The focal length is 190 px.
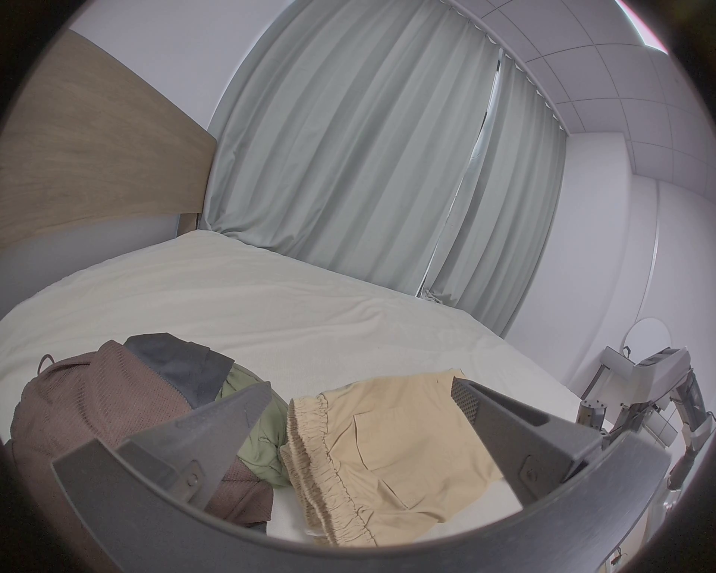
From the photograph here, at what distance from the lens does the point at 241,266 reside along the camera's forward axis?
61.8cm

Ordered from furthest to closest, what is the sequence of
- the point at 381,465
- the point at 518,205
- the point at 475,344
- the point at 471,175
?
the point at 518,205, the point at 471,175, the point at 475,344, the point at 381,465

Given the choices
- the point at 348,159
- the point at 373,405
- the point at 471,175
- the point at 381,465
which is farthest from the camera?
the point at 471,175

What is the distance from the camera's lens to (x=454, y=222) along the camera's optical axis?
1.228 m

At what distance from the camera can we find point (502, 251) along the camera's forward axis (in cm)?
145.8

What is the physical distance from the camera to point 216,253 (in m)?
0.618

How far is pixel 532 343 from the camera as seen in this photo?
1.522 m

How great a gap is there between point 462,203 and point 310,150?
3.379ft

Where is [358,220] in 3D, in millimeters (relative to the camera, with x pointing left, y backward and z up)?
(-4, -1091, 386)

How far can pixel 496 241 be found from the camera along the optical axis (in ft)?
4.554

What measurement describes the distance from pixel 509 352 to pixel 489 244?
36.54 inches

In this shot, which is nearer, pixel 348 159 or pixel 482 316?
pixel 348 159

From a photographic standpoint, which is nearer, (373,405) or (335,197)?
(373,405)

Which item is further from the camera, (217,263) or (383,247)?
(383,247)

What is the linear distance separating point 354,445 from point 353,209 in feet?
3.538

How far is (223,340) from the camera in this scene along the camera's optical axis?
0.927ft

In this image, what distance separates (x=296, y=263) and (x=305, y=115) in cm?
79.2

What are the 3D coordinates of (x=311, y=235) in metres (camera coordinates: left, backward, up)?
(0.267, -1.073, 0.291)

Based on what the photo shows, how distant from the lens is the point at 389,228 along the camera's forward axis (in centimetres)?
114.7

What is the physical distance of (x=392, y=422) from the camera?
0.218 meters

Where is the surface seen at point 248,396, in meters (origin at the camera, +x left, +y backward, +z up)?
(0.047, -0.070, -0.047)

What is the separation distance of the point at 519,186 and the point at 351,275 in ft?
5.324

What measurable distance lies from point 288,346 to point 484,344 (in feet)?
3.092
